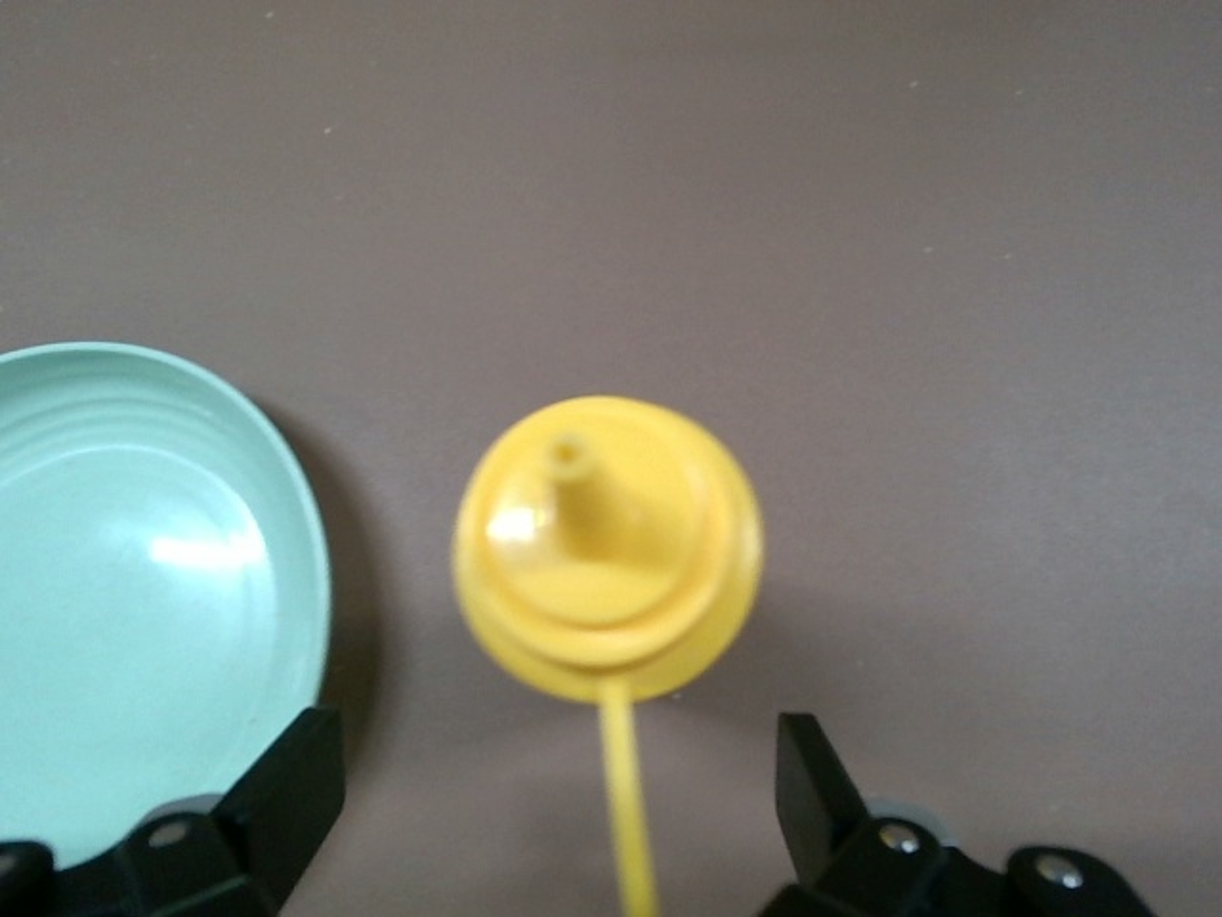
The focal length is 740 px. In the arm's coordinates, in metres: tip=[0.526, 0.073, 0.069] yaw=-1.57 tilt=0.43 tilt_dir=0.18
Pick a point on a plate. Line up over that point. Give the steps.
Plate: pixel (167, 583)
Going straight down, the gripper lands at: (600, 719)
Gap right in the image ≈ -0.147 m
Gap up in the image ≈ 0.045 m
Image right, in the arm's axes = (cos(yaw), sin(yaw)) = (cos(-1.57), sin(-1.57)) = (0.001, -1.000)
Image up, in the arm's axes = (-sin(yaw), cos(yaw)) = (1.000, 0.001)
Move = gap right × image right + gap up × image up = -0.147 × (0.001, -1.000) + 0.045 × (1.000, 0.001) = (0.045, 0.147) m
New position = tip + move = (0.526, 0.073) + (0.045, 0.147) = (0.571, 0.220) m
Distance to move = √(0.045² + 0.147²) = 0.154 m
Already lined up (within 0.02 m)? 0.154 ≥ 0.02, so no
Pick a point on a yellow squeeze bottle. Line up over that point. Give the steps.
Yellow squeeze bottle: pixel (608, 539)
Going straight down, the gripper lands at: (600, 719)
Gap right in the image ≈ 0.017 m
Gap up in the image ≈ 0.027 m
Image right, in the arm's axes = (cos(yaw), sin(yaw)) = (cos(-1.57), sin(-1.57)) = (0.001, -1.000)
Image up, in the arm's axes = (-sin(yaw), cos(yaw)) = (1.000, 0.001)
Move = gap right × image right + gap up × image up = 0.017 × (0.001, -1.000) + 0.027 × (1.000, 0.001) = (0.027, -0.017) m
New position = tip + move = (0.526, 0.073) + (0.027, -0.017) = (0.553, 0.056) m
Distance to move = √(0.027² + (-0.017)²) = 0.032 m
Already lined up (within 0.02 m)? 0.032 ≥ 0.02, so no
